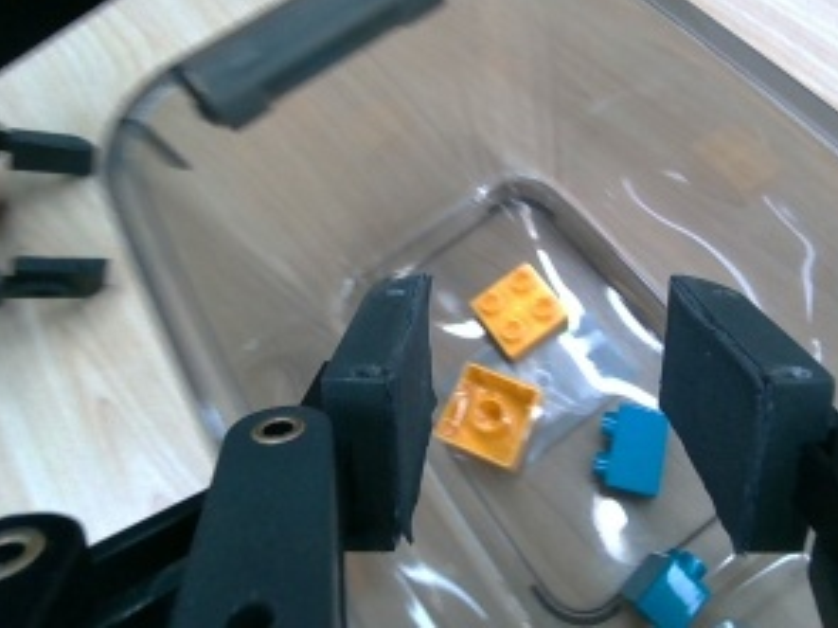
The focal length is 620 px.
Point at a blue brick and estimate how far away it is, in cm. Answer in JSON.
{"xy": [626, 464], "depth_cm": 22.7}
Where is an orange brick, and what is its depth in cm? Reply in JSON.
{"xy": [518, 308], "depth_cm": 26.5}
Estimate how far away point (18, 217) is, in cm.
34.9
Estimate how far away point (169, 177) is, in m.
0.193
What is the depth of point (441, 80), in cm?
24.9
